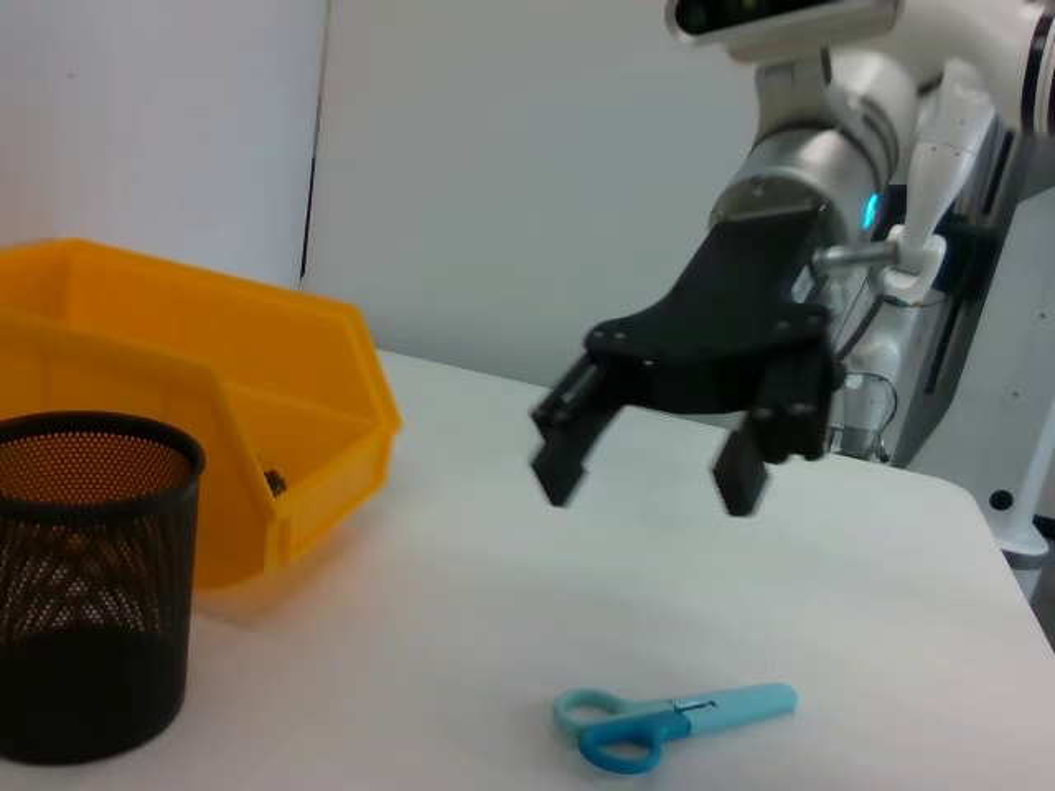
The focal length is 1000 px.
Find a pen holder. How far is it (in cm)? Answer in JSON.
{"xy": [83, 595], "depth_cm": 34.3}
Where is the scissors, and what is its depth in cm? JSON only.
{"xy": [668, 729], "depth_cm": 42.4}
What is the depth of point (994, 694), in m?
0.51
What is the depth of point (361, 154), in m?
0.86
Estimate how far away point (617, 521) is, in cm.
62.8
